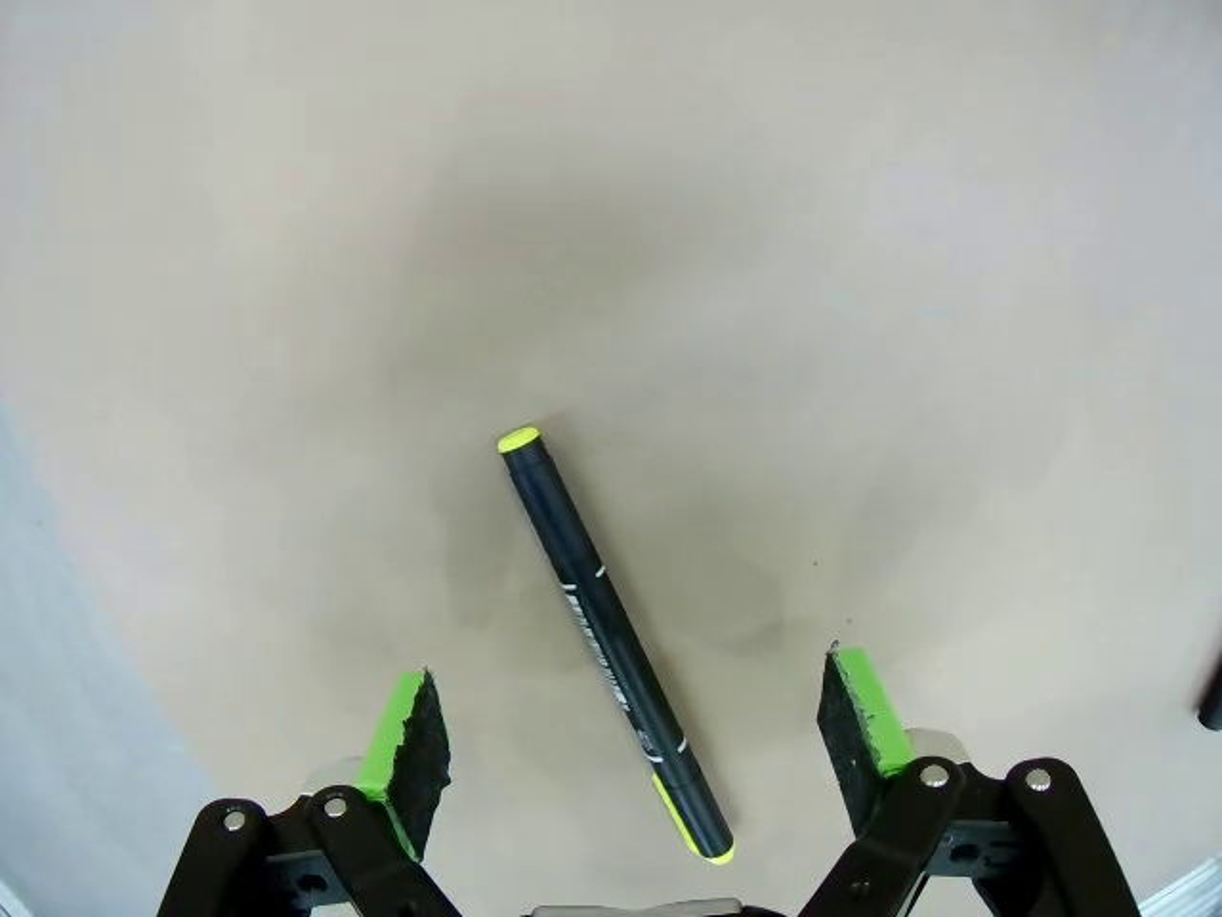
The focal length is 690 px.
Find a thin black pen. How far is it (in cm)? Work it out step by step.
Position in the image: (611, 639)
Edges: (597, 656), (638, 637)
Apparent size = √((638 - 597)² + (656 - 637)²) = 45 px
Physical size ≈ 1.1 cm
Depth = focal length · physical size / apparent size = 690 · 1.1 / 45 = 16.9 cm
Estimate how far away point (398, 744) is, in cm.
11.5
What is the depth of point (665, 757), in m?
0.162
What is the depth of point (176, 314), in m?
0.148
